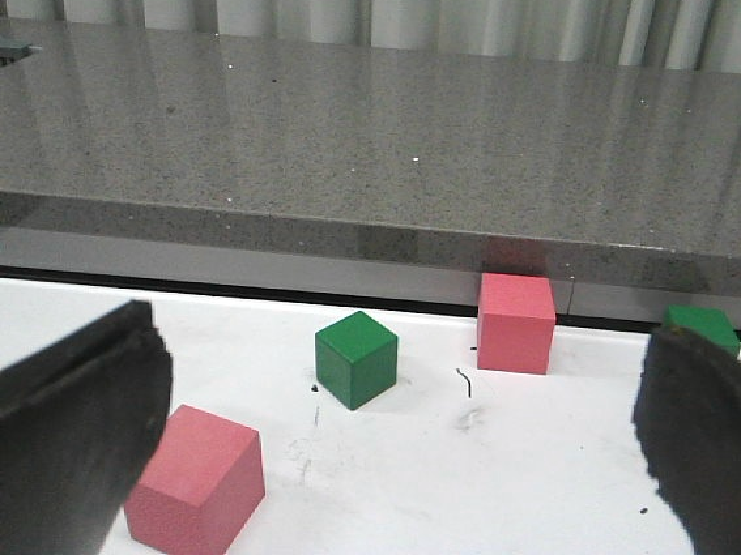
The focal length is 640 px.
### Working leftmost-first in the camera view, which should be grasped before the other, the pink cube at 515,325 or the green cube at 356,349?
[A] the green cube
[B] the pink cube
A

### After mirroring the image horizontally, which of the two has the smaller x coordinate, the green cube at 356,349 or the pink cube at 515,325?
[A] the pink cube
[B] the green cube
A

